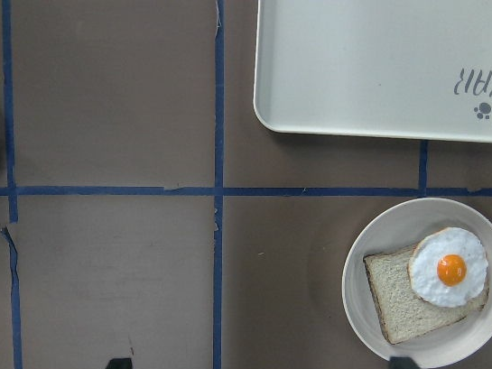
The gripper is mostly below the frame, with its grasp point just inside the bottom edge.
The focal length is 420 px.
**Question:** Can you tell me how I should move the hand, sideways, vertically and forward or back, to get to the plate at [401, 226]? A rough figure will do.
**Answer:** right by 191 mm; up by 11 mm; forward by 332 mm

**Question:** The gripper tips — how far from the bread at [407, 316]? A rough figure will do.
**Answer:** 388 mm

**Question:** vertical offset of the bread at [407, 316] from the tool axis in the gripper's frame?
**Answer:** down by 93 mm

